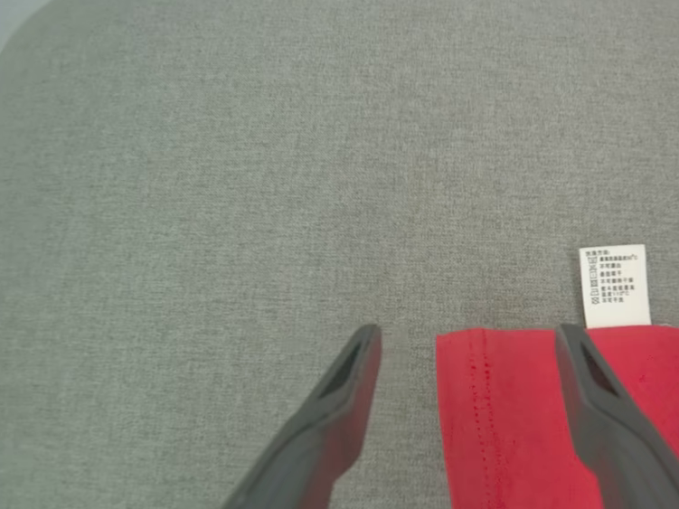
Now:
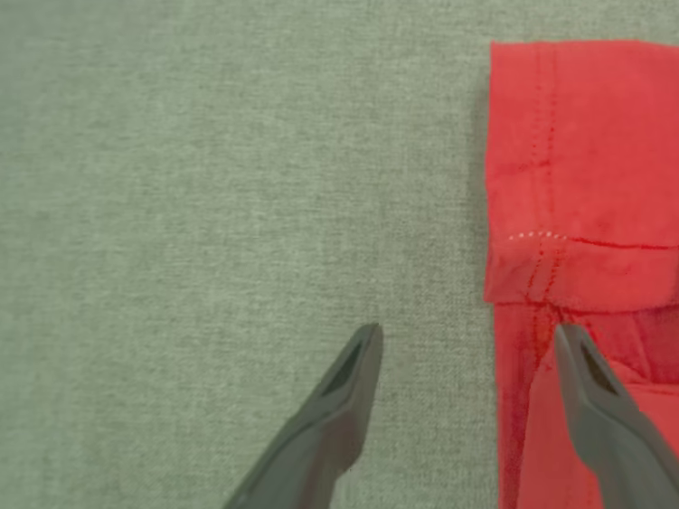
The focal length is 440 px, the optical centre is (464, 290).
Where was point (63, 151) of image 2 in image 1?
out of view
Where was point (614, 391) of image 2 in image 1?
on the gripper
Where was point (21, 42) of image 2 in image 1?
[12, 432]
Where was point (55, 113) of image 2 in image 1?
out of view
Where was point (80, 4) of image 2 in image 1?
[63, 397]
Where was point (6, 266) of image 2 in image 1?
out of view
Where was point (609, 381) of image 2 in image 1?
on the gripper
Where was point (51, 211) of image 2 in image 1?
out of view
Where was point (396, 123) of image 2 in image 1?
out of view
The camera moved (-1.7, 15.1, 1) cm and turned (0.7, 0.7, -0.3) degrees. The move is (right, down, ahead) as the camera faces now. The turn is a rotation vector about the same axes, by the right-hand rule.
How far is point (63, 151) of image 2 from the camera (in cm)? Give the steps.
Match in image 1: out of view, so can't triangulate
Depth by eye ≈ 13.9 cm
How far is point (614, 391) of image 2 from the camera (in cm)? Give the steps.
Match in image 1: it moves with the camera, so can't triangulate
Depth by eye ≈ 8.2 cm
